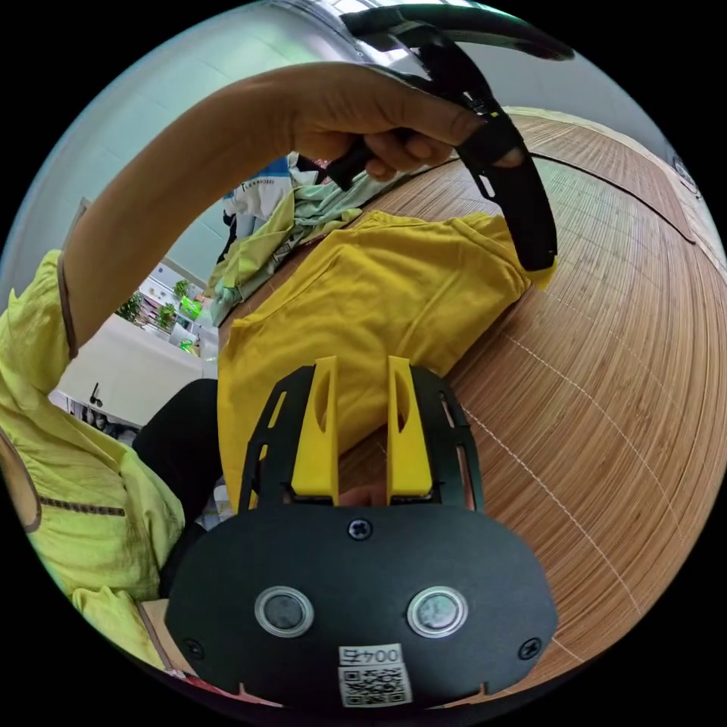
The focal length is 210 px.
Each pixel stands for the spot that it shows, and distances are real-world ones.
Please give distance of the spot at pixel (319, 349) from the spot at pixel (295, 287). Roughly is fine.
7 in.

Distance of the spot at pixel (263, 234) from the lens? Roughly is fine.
17 in.

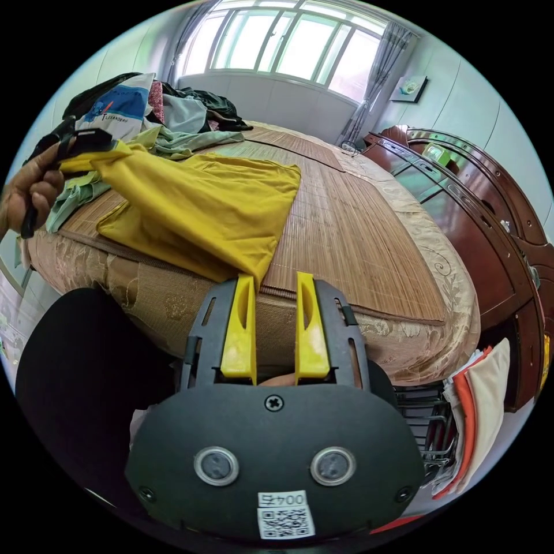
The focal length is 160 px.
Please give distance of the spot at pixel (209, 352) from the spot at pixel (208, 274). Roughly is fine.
6 in.

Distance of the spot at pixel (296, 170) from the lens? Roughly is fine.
17 in.

